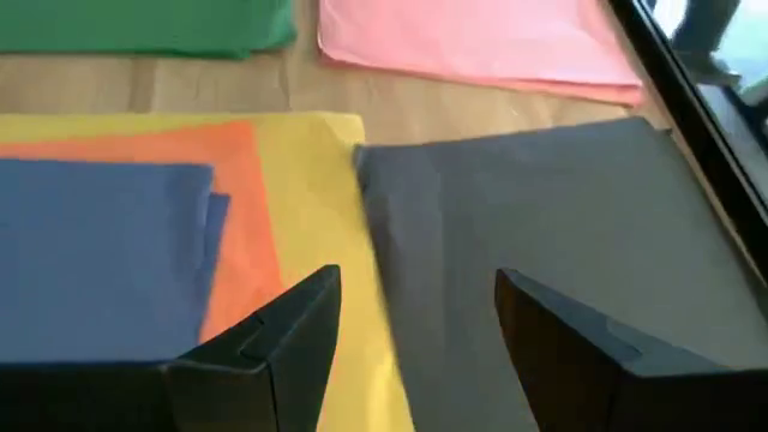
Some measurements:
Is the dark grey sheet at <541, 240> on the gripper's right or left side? Right
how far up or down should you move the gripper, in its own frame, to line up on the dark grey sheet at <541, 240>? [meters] 0.055 meters down
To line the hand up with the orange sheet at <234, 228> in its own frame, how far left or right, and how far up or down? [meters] 0.097 meters to the left, 0.028 meters down
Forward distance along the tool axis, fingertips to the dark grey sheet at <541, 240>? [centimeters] 15.3 centimeters
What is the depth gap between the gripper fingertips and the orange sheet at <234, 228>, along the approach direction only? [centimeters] 11.1 centimeters
